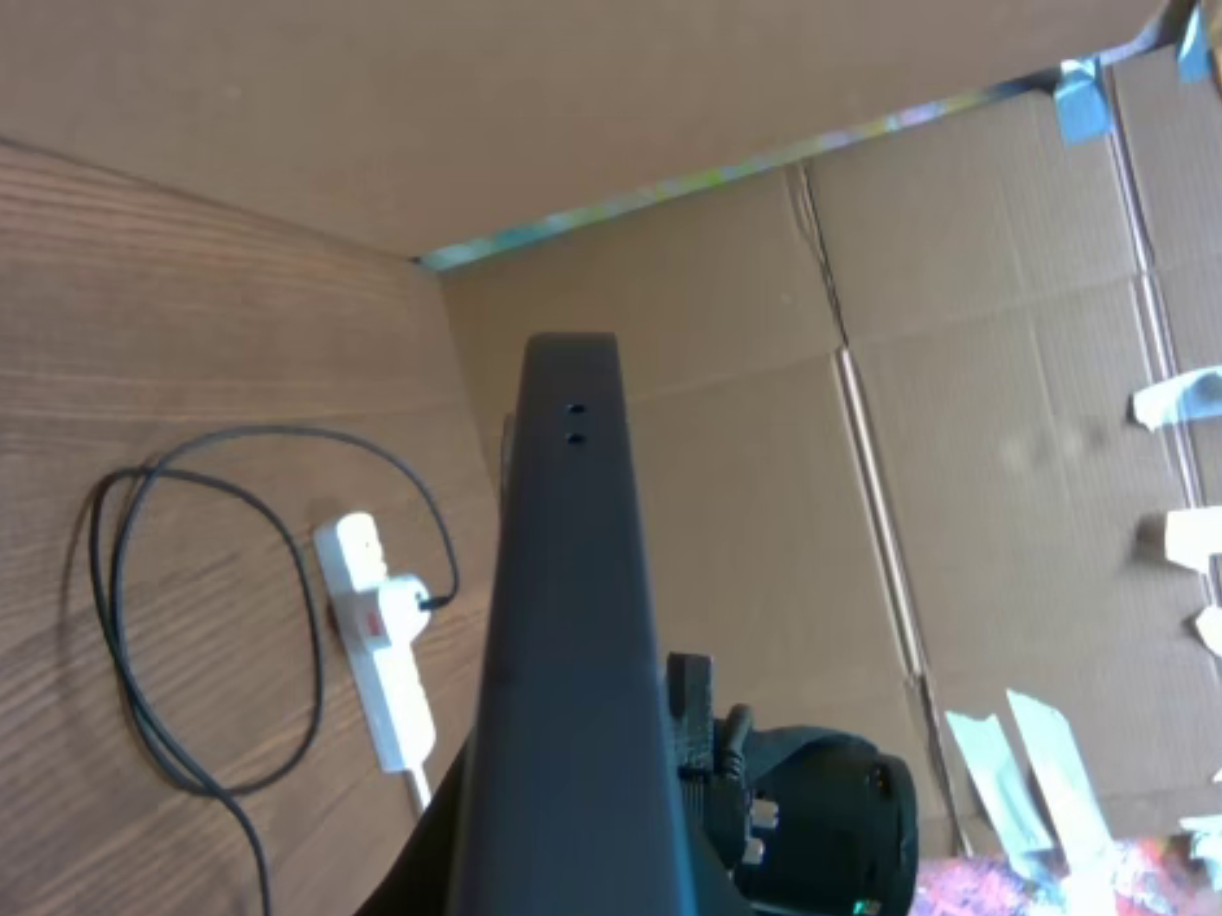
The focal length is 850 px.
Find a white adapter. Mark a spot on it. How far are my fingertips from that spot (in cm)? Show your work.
Where the fingertips would meet: pixel (567, 767), depth ≈ 9.5 cm
White adapter: pixel (374, 598), depth ≈ 63.7 cm
Ahead = object depth − fingertip depth = 63.7 − 9.5 = 54.2 cm
Right of the fingertips ≈ -15.1 cm
Down from the fingertips ≈ 6.4 cm
Total distance = √(ahead² + right² + down²) = √(54.2² + (-15.1)² + 6.4²) = 56.6 cm
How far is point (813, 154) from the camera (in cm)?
91.0
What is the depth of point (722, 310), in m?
0.952
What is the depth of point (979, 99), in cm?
86.8
